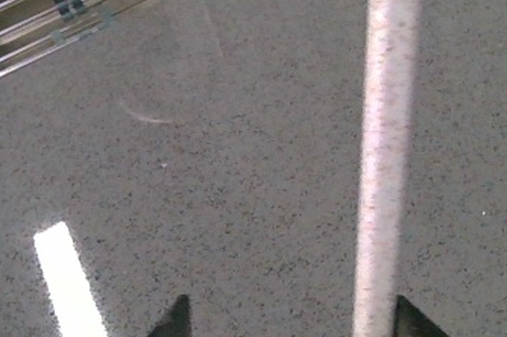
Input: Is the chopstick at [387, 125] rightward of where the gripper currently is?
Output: Yes
